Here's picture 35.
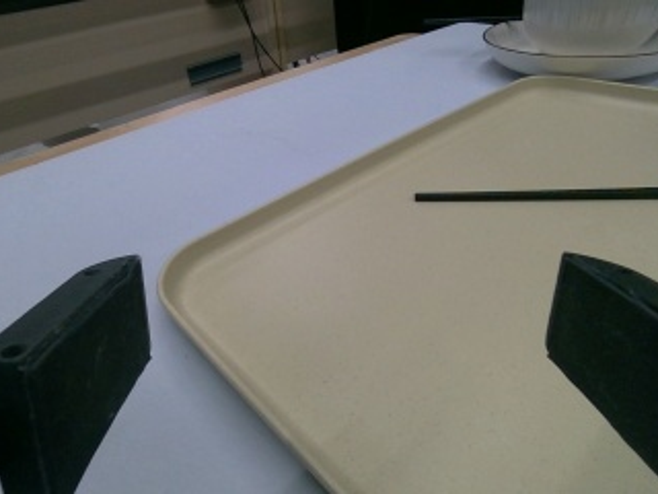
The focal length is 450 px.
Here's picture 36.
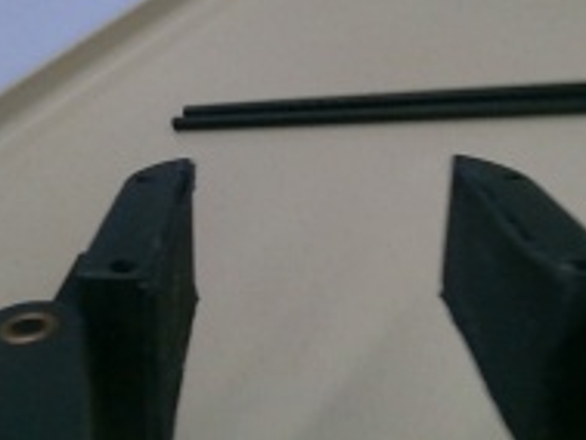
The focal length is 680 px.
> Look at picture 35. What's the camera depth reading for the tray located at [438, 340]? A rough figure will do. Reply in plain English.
The range from the camera to the tray located at [438, 340] is 7 inches.
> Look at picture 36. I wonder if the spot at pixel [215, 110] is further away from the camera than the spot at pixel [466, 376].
Yes
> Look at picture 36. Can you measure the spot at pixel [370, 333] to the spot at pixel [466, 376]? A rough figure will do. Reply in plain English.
The distance from the spot at pixel [370, 333] to the spot at pixel [466, 376] is 1 inch.
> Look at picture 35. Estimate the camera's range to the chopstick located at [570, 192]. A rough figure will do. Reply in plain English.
Looking through the camera, the chopstick located at [570, 192] is about 10 inches away.
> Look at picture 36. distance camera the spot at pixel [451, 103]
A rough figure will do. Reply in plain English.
The spot at pixel [451, 103] appears at a camera distance of 9 inches.
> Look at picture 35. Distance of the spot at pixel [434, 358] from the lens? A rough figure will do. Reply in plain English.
The camera's distance to the spot at pixel [434, 358] comes out to 7 inches.
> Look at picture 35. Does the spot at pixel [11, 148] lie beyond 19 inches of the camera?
Yes
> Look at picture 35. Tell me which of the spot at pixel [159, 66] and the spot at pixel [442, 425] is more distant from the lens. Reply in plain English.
Comparing how far the spot at pixel [159, 66] and the spot at pixel [442, 425] are from the camera, the farther is the spot at pixel [159, 66].
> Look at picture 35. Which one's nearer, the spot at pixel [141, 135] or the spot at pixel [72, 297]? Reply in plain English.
Between the spot at pixel [141, 135] and the spot at pixel [72, 297], the one more in the foreground is the spot at pixel [72, 297].
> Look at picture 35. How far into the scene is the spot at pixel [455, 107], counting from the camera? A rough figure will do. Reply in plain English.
The estimated depth of the spot at pixel [455, 107] from the camera is 15 inches.
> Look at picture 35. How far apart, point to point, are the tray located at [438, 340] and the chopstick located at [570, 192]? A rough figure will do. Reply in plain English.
Straight-line distance, the tray located at [438, 340] to the chopstick located at [570, 192]: 5 inches.
